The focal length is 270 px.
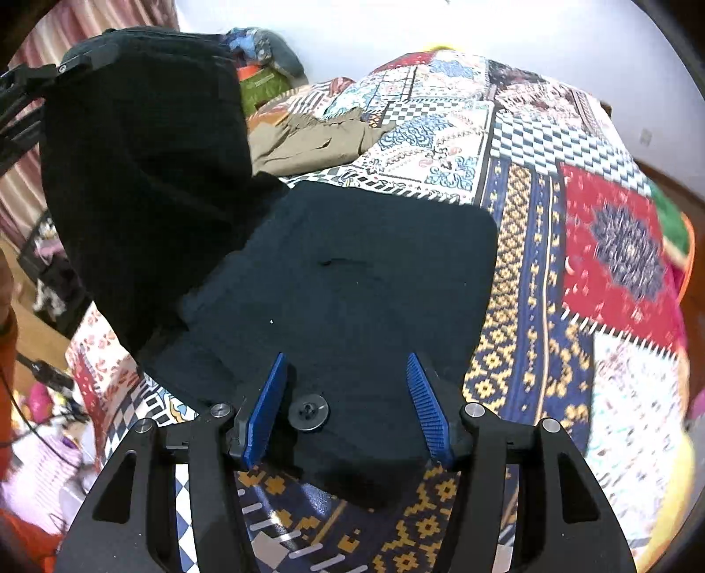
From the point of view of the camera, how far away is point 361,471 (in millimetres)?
93

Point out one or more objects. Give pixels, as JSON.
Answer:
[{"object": "patchwork bedspread", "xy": [617, 264]}]

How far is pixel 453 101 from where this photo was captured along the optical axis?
414 mm

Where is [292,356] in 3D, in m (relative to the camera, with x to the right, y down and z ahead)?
(-0.026, 0.032, 0.133)

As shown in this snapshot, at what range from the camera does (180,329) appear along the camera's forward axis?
16.3cm

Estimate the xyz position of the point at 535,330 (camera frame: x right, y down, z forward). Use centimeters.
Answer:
(12.6, 2.5, 14.6)

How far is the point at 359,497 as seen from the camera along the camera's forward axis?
88 millimetres

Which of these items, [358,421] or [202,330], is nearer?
[358,421]

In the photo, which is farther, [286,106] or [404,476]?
[286,106]

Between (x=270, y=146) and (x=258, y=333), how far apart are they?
16.30 inches

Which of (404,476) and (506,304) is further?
(506,304)

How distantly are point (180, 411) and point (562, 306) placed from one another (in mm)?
271

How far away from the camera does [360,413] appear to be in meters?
0.109

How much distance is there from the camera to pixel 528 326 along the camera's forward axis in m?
0.148

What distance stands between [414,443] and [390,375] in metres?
0.033

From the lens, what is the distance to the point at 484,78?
0.414m

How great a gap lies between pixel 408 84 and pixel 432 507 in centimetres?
69.8

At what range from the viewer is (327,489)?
91 mm
